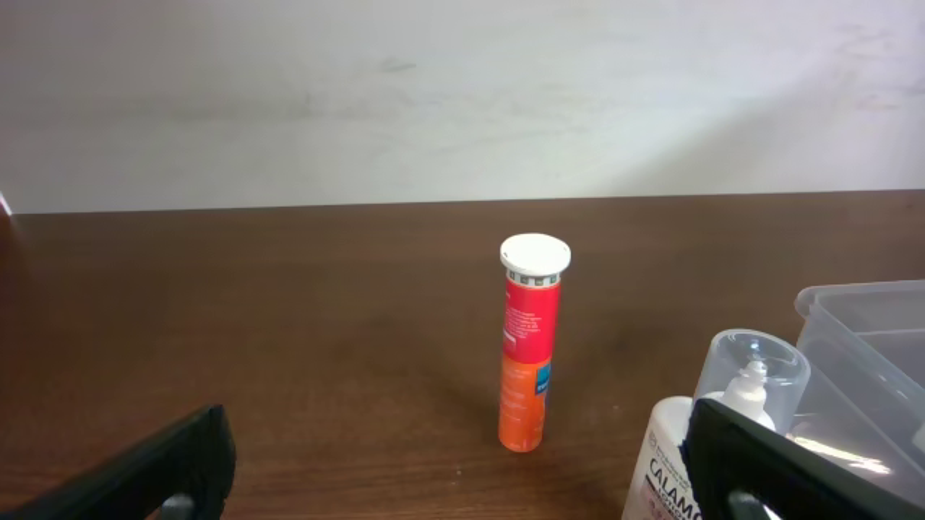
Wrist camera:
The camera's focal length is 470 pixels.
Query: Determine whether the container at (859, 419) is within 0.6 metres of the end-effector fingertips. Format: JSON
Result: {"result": true}
